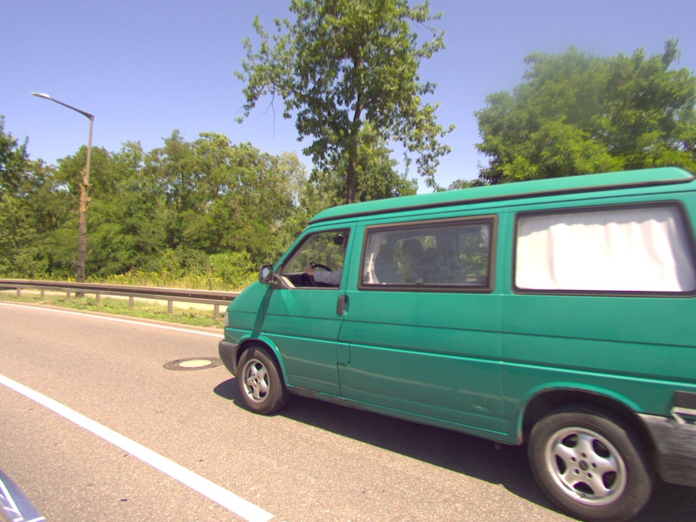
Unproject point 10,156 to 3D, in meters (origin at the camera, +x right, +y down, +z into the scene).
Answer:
(-16.66, -5.05, 22.48)

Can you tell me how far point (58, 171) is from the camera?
41900 mm

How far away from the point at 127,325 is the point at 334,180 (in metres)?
17.3

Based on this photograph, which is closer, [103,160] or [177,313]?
[177,313]

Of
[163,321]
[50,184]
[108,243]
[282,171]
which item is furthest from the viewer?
[50,184]

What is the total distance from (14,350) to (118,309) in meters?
5.69

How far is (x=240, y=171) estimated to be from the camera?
3207 cm

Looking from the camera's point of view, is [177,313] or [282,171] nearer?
[177,313]

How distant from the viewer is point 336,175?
25.8 m

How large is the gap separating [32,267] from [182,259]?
15.5 meters

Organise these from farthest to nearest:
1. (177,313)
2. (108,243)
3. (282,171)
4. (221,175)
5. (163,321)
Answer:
(282,171) > (108,243) > (221,175) > (177,313) > (163,321)

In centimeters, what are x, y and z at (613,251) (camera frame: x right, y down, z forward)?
(147, -5, 247)

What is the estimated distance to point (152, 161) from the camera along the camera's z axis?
34227mm

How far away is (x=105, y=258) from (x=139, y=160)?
931cm

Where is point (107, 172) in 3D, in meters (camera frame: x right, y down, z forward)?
(-19.57, -6.95, 36.82)

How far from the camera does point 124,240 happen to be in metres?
37.7

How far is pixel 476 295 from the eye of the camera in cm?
290

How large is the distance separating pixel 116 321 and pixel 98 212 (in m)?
27.2

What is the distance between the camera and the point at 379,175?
2544cm

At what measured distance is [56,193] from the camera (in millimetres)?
41697

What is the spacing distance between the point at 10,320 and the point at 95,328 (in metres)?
3.21

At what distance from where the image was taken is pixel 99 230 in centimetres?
3428

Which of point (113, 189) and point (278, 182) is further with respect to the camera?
point (113, 189)
